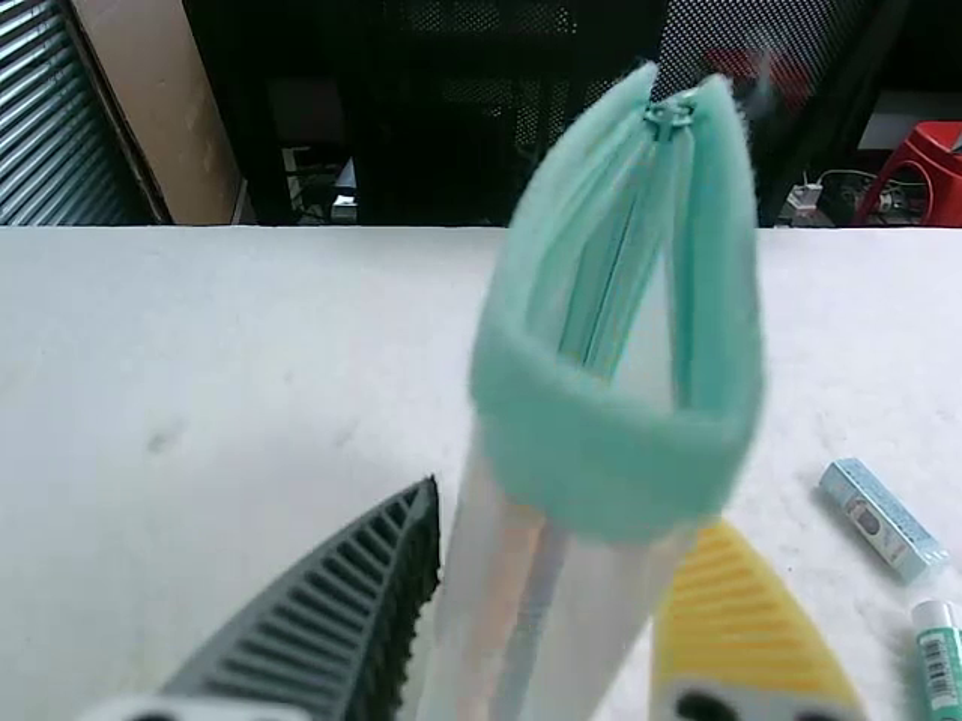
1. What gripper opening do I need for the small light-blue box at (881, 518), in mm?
21 millimeters
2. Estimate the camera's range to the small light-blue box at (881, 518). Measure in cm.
29.6 centimeters or so.
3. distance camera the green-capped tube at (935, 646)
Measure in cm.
25.1 centimeters, roughly.
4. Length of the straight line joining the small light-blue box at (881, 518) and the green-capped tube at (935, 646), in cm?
~5.8 centimeters
